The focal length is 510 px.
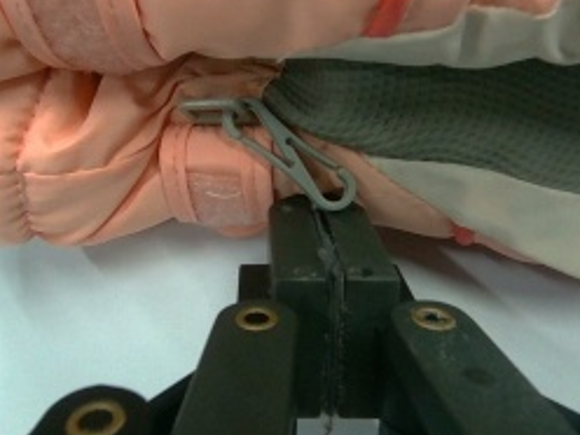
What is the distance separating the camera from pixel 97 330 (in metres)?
0.12

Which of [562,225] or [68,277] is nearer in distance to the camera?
[562,225]

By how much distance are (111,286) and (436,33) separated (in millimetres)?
95

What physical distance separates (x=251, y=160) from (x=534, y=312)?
0.07 metres

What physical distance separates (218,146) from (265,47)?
0.03m

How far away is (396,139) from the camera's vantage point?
109 millimetres

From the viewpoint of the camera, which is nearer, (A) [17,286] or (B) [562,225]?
(B) [562,225]

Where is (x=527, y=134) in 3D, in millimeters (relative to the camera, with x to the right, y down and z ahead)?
(50, -17, 108)

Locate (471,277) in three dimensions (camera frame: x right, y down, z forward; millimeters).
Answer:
(38, 12, 109)

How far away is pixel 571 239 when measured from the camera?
0.328 ft

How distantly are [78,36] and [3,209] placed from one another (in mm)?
44

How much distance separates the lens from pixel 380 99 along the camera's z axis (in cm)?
10.9

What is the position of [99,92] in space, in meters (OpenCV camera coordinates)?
(-0.042, -0.028, 0.110)

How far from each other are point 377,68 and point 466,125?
0.073ft

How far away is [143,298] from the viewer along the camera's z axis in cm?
12.6

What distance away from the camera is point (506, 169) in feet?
0.34

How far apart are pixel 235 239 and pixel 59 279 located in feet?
0.16

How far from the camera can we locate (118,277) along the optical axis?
0.13 meters

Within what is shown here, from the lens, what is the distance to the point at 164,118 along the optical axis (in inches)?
4.57

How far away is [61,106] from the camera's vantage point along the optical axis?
10.9 centimetres
